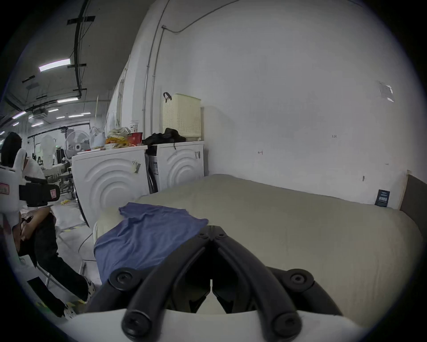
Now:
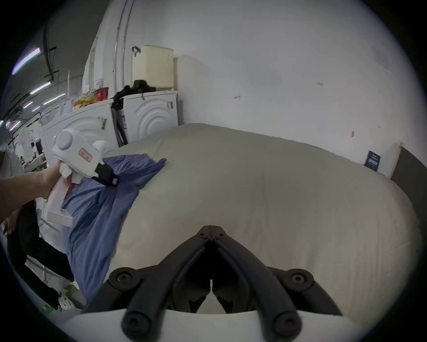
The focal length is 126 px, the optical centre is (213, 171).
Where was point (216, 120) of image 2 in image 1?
[240, 172]
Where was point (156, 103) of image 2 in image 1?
[186, 153]
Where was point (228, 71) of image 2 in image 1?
[252, 126]
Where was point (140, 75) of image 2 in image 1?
[171, 122]
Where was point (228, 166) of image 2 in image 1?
[259, 229]
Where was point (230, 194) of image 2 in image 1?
[263, 254]
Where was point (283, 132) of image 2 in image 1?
[301, 184]
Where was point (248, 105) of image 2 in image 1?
[270, 159]
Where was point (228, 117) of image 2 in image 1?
[251, 170]
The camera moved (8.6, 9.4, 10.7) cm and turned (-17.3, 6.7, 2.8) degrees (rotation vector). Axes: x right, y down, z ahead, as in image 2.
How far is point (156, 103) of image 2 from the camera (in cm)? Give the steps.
Same point in image 1: (186, 153)
Lens distortion: too large to triangulate
Depth ≈ 91.4 cm
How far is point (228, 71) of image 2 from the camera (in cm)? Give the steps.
Same point in image 1: (252, 126)
Lens distortion: too large to triangulate
Depth ≈ 83.4 cm
